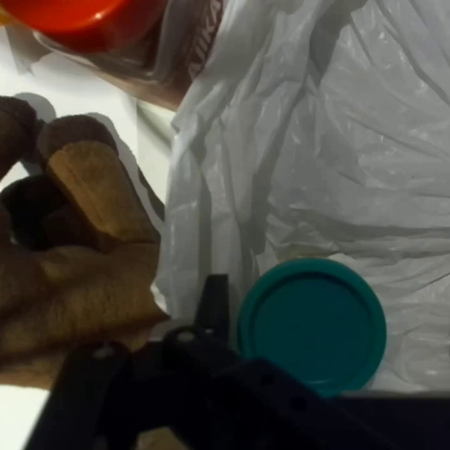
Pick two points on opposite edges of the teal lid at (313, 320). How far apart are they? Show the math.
Actual size ≈ 5.2 cm
Endpoints: (251, 289), (383, 355)
Apparent size = √((383 − 251)² + (355 − 289)²) = 148 px
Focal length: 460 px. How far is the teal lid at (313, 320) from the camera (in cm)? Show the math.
Depth = focal length × actual size / apparent size = 460 × 5.2 / 148 = 16.2 cm
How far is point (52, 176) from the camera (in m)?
0.194
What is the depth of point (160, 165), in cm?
21.5
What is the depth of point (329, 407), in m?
0.083
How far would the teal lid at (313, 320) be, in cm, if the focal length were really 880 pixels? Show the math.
Depth = focal length × actual size / apparent size = 880 × 5.2 / 148 = 30.9 cm
